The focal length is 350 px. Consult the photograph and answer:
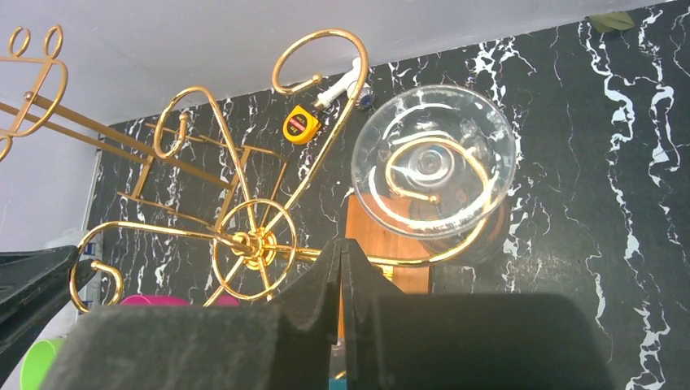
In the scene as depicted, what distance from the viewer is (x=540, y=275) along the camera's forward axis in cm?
41.8

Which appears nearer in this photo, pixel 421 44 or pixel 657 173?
pixel 657 173

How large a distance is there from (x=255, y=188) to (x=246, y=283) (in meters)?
0.163

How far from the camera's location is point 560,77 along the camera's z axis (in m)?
0.459

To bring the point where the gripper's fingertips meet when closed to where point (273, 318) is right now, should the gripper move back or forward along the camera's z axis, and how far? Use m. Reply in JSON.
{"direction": "back", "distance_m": 0.109}

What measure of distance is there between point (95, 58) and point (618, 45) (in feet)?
2.592

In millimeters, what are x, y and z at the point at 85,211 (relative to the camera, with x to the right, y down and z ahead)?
(-601, 30, 808)

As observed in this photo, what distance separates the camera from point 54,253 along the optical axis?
21.8 cm

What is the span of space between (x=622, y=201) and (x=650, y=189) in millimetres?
30

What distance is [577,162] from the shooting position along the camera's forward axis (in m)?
0.429

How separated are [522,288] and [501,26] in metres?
0.357

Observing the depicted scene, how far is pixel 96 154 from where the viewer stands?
879 mm

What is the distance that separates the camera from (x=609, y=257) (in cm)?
39.4

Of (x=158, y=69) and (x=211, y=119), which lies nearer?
(x=158, y=69)

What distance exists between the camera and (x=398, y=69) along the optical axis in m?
0.560

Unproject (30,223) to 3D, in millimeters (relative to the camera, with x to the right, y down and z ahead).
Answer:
(-703, 56, 779)

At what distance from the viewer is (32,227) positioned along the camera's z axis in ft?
2.560

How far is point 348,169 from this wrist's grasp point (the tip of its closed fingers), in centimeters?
41.0

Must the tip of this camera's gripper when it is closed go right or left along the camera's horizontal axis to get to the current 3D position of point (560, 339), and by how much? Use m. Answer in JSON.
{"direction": "right", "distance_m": 0.021}

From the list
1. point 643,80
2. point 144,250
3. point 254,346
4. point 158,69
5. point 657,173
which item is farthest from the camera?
point 144,250

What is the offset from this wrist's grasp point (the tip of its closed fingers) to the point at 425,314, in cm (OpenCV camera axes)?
(1.0, -0.8, -11.5)

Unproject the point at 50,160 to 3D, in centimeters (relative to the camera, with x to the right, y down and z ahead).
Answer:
(-69.3, -9.0, 81.9)

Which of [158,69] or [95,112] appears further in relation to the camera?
[95,112]

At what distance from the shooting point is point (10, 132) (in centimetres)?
31.9

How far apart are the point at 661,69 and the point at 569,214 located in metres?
0.203

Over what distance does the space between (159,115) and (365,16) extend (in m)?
0.531

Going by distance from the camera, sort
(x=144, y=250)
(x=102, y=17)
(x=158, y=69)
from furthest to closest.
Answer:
(x=144, y=250), (x=158, y=69), (x=102, y=17)
